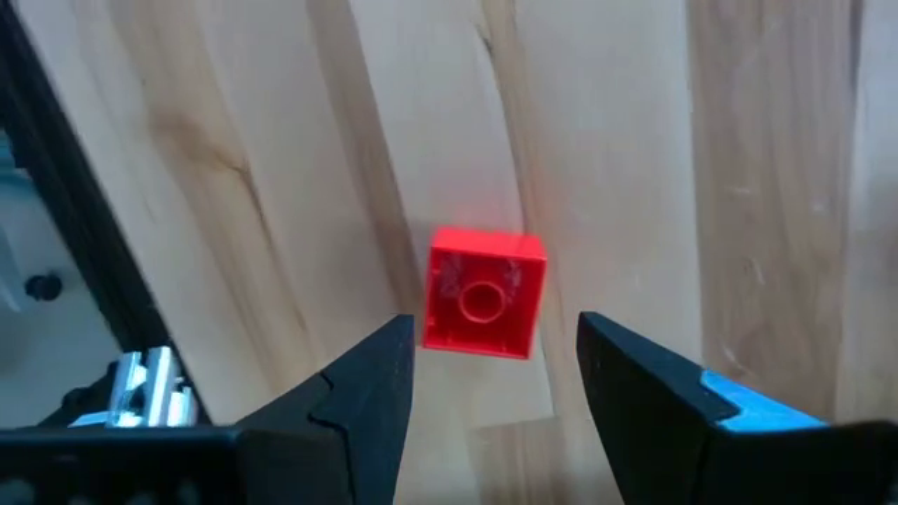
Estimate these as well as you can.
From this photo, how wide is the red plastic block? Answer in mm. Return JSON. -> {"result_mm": 31}
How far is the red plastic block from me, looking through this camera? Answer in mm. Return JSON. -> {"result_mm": 127}
